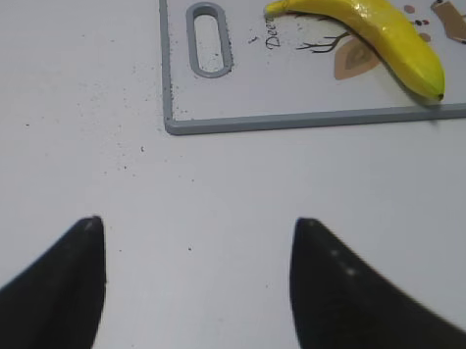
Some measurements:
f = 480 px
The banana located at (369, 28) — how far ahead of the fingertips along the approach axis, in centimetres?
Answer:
I'd say 36.0 centimetres.
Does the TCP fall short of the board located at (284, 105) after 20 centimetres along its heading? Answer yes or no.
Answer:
yes
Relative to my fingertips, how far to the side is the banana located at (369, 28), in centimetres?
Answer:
Maybe 16.6 centimetres to the right.
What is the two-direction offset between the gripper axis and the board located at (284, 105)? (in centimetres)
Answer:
It's 8.1 centimetres to the right and 6.2 centimetres down in the gripper's frame.
